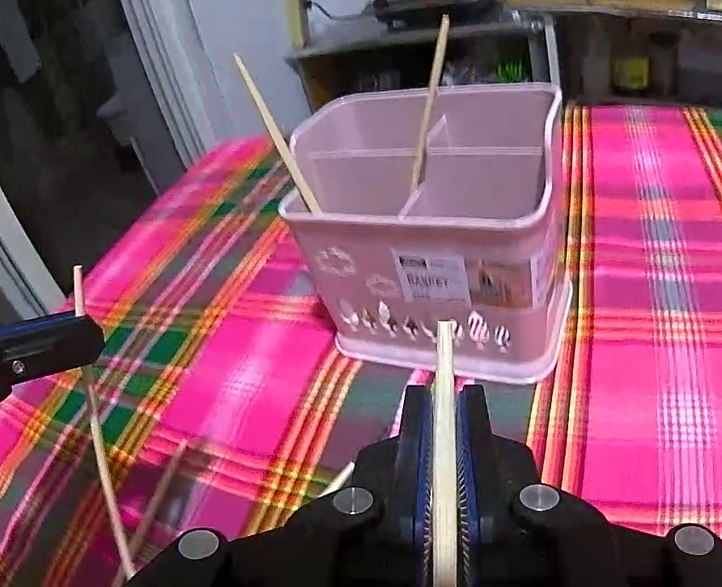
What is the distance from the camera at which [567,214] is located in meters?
0.376

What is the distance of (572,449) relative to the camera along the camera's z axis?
0.749 ft

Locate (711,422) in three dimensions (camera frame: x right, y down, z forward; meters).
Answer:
(0.180, 0.070, 0.207)

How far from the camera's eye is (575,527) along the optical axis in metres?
0.068

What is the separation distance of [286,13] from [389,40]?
14.15 inches

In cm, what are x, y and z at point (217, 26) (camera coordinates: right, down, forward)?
(-39.3, -67.2, 111.3)

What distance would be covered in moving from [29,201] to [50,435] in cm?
283.7

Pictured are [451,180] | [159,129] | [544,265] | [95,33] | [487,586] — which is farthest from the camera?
[95,33]

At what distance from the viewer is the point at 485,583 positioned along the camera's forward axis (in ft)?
0.217

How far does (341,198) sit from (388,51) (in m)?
1.245

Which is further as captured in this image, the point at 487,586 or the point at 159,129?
the point at 159,129

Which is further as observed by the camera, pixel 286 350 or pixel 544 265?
pixel 286 350

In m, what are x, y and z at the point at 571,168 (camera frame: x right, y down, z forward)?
(0.196, -0.118, 0.429)

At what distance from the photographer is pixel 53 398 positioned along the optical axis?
0.391 m

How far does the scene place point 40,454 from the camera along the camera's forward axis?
1.119ft

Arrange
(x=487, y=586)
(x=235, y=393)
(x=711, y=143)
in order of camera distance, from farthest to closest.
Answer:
(x=711, y=143), (x=235, y=393), (x=487, y=586)

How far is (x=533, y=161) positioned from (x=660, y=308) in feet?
0.450

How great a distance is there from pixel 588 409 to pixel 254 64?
128.6 cm

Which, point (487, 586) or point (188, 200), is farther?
point (188, 200)

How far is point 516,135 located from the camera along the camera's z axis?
0.268 metres

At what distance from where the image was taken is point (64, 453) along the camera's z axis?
0.334 meters

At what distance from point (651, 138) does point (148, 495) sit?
0.546 metres

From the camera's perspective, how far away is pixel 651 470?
0.667 feet
